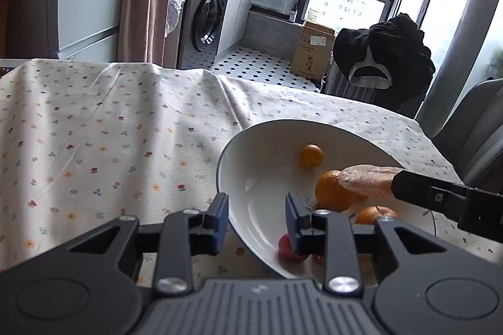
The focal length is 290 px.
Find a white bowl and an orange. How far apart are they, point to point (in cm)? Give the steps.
White bowl: pixel (258, 169), depth ≈ 26.7 cm
Orange: pixel (331, 196), depth ≈ 24.1 cm
Difference across the image ≈ 6.5 cm
Depth difference = 26.7 - 24.1 = 2.6 cm
Straight-line distance = sqrt(difference across the image^2 + depth difference^2) = sqrt(6.5^2 + 2.6^2) = 7.0 cm
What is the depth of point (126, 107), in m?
0.33
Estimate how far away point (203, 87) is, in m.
0.41
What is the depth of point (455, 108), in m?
1.07
